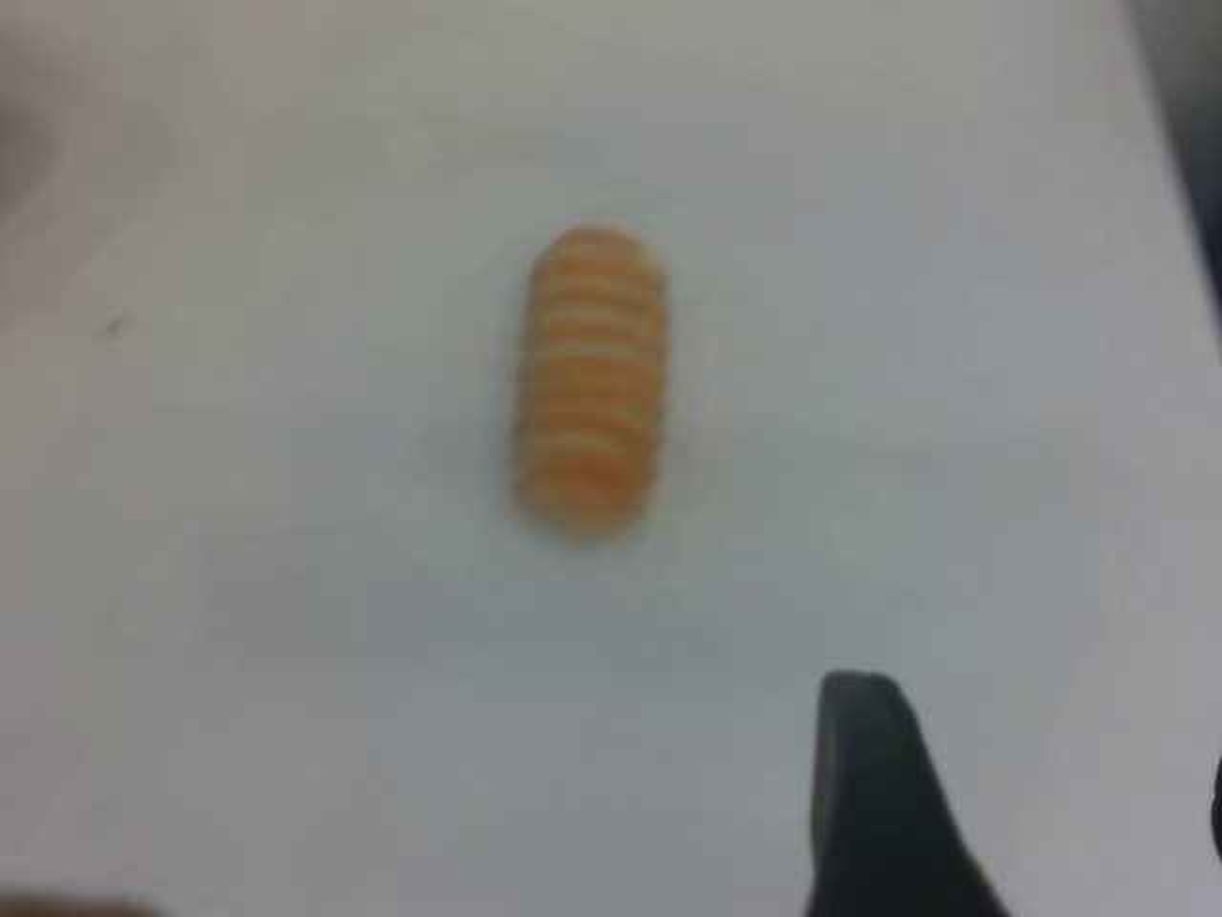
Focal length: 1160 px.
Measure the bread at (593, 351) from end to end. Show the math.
True size ~ 14.0 cm
Opposite edges: (580, 536), (603, 227)
Size in the image = sqrt((603 - 580)**2 + (536 - 227)**2) = 310 px
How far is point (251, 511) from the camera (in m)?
0.477
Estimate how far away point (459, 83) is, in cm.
60.9
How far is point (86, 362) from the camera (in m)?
0.512
